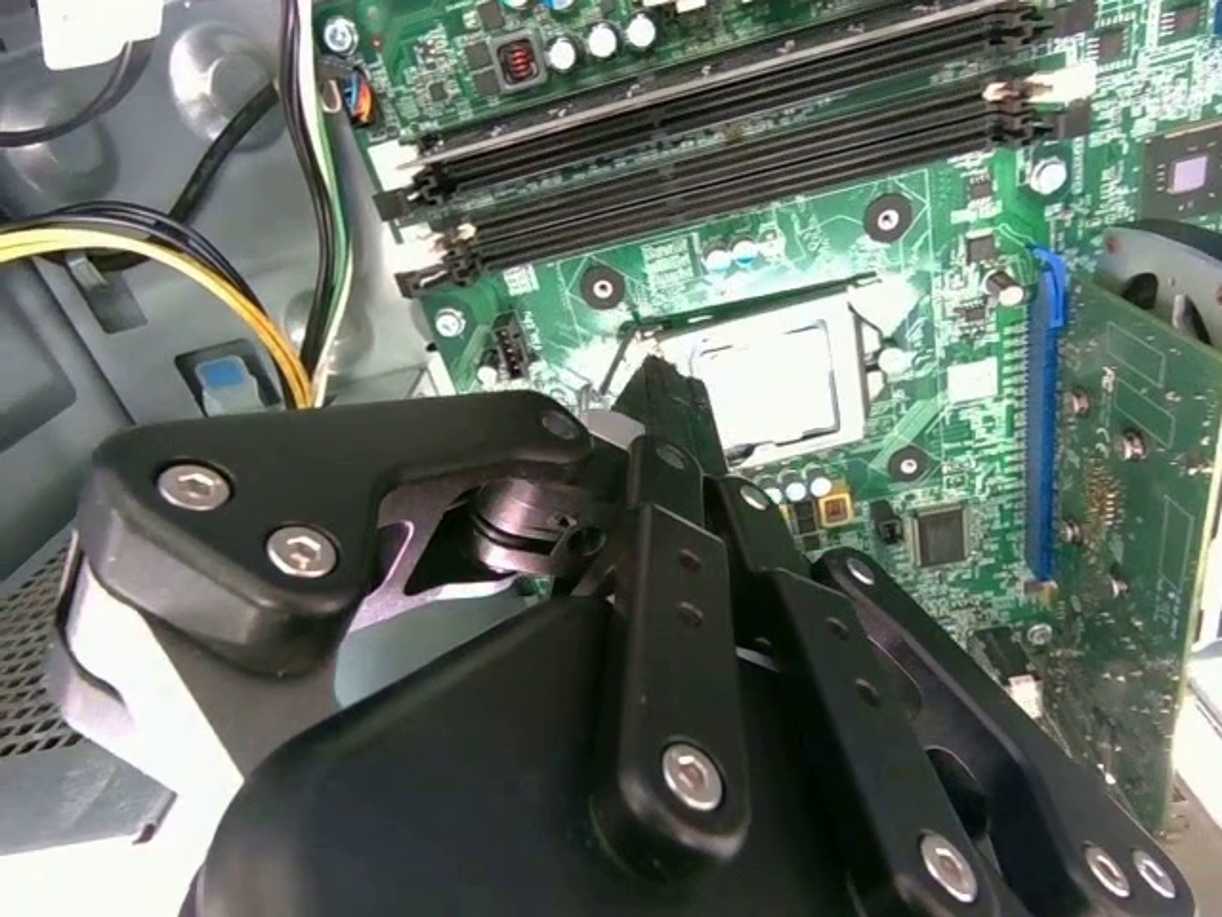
Does the left side of the frame lie nearer to the chip at <940, 533> than the right side does?

No.

Does the right side of the frame lie nearer to the chip at <940, 533> than the left side does?

Yes.

